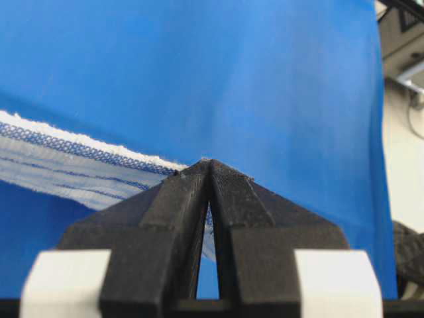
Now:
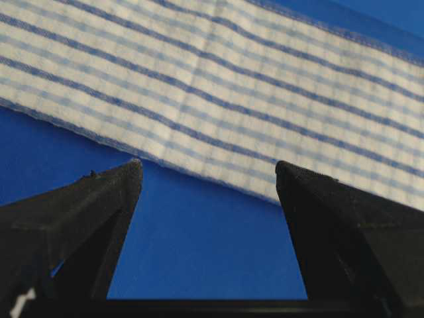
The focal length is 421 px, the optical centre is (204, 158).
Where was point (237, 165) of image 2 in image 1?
out of view
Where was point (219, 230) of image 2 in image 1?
out of view
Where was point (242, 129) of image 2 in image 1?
out of view
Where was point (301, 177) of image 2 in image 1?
on the gripper
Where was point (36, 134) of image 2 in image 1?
out of view
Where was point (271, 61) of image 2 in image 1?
out of view
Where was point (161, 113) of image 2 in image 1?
out of view
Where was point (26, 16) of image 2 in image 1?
out of view
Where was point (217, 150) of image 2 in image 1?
out of view
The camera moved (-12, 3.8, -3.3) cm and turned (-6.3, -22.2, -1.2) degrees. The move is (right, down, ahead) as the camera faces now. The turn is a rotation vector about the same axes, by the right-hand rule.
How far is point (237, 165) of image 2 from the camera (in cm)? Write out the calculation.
Same point in image 1: out of view, so can't triangulate
Depth ≈ 26.1 cm
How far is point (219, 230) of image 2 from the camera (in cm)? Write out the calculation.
Same point in image 1: out of view, so can't triangulate
Depth ≈ 26.2 cm
